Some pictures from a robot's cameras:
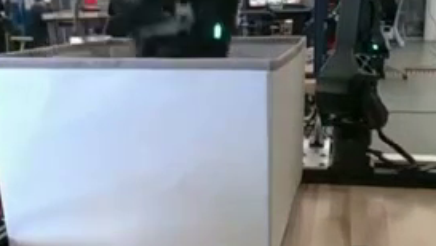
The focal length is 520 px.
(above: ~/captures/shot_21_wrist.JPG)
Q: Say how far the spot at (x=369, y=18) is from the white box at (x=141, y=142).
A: My estimate is 383 mm.
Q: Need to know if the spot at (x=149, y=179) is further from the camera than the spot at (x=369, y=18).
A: No
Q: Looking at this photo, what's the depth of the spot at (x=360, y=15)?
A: The spot at (x=360, y=15) sits about 695 mm away.
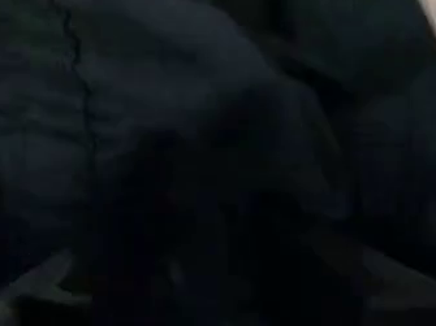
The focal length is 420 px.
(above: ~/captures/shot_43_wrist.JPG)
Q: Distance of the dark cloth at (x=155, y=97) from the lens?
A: I'd estimate 133 mm.
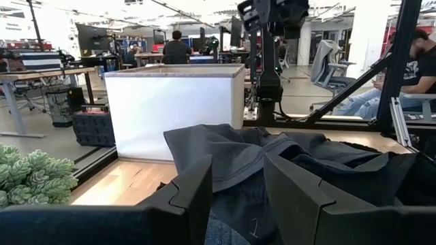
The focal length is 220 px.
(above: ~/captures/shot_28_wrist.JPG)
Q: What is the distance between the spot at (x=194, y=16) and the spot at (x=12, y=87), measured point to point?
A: That's roughly 3375 mm.
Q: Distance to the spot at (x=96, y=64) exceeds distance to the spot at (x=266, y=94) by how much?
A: 3304 mm.
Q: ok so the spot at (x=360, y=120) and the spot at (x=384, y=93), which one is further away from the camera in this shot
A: The spot at (x=360, y=120) is further.
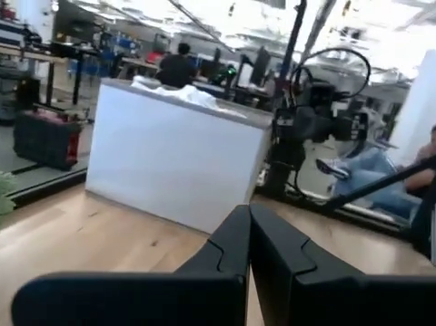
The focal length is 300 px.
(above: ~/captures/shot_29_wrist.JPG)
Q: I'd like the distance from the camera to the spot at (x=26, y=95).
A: Approximately 3460 mm.
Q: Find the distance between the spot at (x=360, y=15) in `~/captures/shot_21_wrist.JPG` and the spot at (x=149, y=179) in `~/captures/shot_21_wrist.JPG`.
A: I'd say 376 mm.
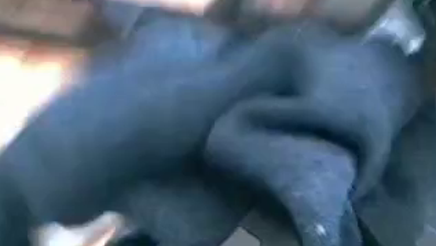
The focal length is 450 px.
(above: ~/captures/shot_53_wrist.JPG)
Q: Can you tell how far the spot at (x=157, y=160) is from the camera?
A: About 112 mm.
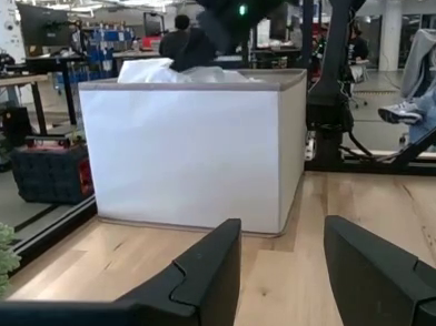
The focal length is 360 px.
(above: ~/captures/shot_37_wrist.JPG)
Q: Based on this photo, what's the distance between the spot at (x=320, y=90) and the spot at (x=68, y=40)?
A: Somewhere around 4524 mm.
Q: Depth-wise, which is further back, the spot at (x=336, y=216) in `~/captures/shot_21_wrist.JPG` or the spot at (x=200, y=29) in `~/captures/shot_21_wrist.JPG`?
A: It's the spot at (x=336, y=216) in `~/captures/shot_21_wrist.JPG`.
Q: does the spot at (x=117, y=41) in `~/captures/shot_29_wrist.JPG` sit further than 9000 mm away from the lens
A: No
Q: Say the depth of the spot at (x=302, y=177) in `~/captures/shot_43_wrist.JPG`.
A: Approximately 132 mm.
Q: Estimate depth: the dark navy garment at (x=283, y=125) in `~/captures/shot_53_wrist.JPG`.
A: It's roughly 98 mm from the lens.
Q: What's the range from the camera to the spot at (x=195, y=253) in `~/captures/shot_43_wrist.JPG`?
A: The camera is 130 mm from the spot at (x=195, y=253) in `~/captures/shot_43_wrist.JPG`.
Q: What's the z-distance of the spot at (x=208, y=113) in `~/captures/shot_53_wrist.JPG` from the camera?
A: Estimated at 108 mm.
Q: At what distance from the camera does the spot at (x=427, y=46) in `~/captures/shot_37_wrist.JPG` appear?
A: It's about 3011 mm away.
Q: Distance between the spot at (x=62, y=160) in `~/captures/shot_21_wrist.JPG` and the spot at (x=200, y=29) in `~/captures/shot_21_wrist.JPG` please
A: Roughly 193 mm in a straight line.
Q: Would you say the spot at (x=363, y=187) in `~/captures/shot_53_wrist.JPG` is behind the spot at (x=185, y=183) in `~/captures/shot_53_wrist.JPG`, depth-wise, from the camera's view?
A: No
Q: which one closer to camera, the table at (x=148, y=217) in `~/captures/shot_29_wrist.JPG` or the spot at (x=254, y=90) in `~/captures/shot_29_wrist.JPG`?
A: The table at (x=148, y=217) in `~/captures/shot_29_wrist.JPG`, it seems.
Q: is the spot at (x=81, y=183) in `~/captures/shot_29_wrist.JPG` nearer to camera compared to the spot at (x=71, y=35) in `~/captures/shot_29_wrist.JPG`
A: Yes
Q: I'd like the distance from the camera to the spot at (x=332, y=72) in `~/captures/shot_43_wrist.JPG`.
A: I'd estimate 139 mm.
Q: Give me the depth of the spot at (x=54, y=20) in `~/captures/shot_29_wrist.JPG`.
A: 4136 mm.
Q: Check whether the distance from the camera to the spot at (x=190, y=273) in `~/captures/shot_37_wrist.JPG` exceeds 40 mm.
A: Yes
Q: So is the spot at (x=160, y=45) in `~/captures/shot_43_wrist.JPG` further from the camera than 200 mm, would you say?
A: No
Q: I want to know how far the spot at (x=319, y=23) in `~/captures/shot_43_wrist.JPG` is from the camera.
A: Approximately 138 mm.
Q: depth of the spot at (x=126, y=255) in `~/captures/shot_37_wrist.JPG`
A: Around 476 mm.
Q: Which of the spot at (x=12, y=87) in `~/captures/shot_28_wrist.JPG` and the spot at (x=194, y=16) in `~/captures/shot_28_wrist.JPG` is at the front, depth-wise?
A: Going with the spot at (x=12, y=87) in `~/captures/shot_28_wrist.JPG`.
